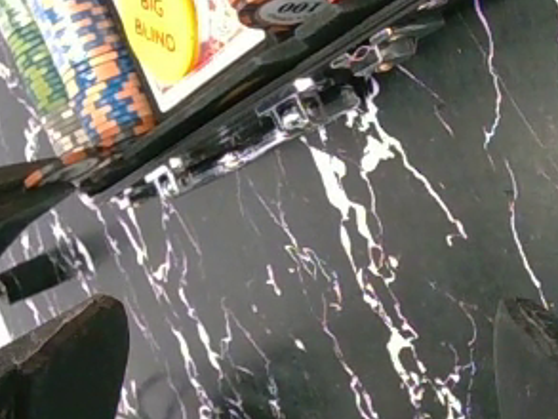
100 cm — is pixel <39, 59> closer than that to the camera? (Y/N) Y
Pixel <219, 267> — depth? The camera is 0.436 m from pixel <219, 267>.
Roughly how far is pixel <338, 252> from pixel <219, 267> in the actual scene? Best guess: 0.103 m.
